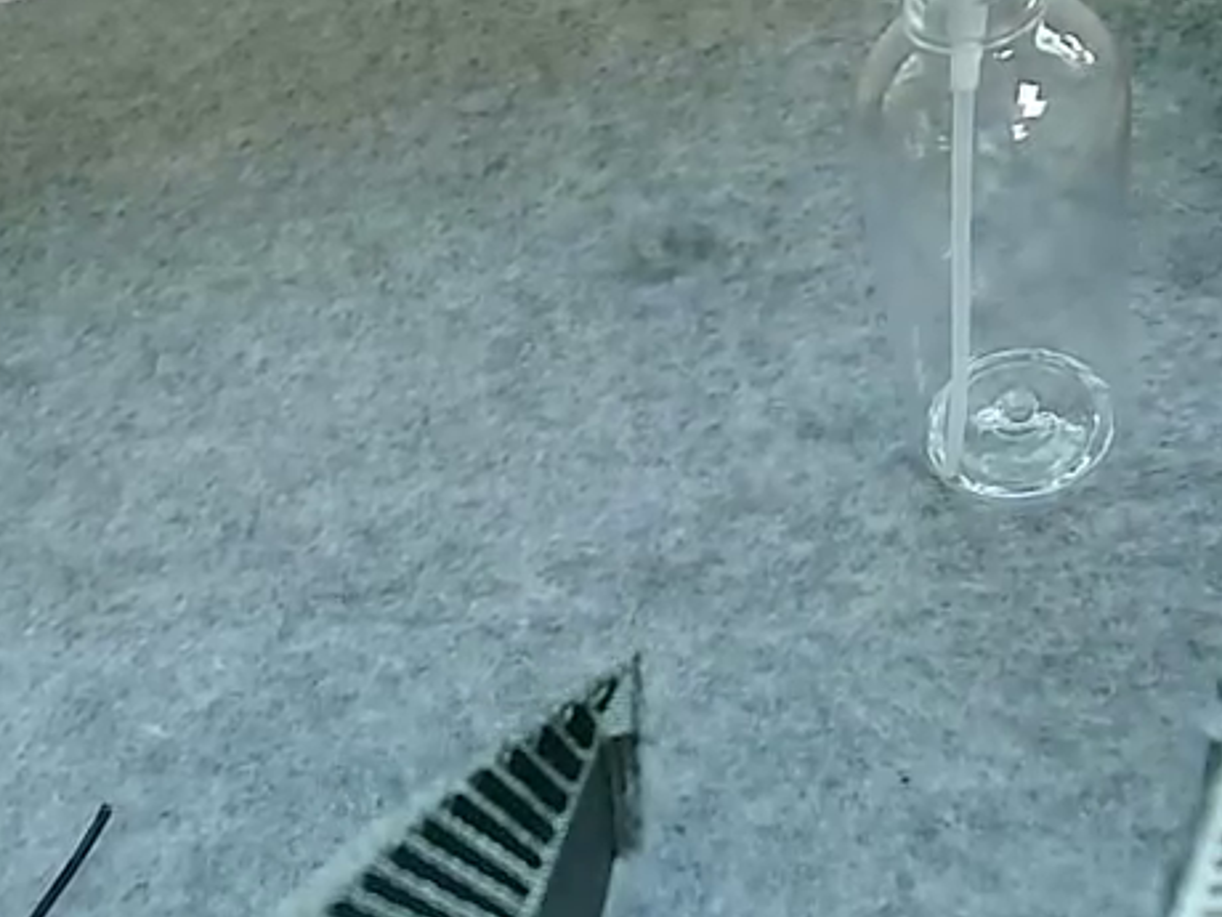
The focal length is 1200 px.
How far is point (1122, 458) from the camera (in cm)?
23.3
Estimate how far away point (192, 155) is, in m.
0.39
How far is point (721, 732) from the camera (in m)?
0.23
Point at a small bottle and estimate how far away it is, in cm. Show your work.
Location: (997, 86)
Endpoints: (865, 191), (1125, 188)
Size in the image = sqrt((1125 - 865)^2 + (191 - 188)^2) = 260 px
Actual size ≈ 3.9 cm
Distance from the camera = focal length * actual size / size in the image = 1200 * 3.9 / 260 = 18.0 cm
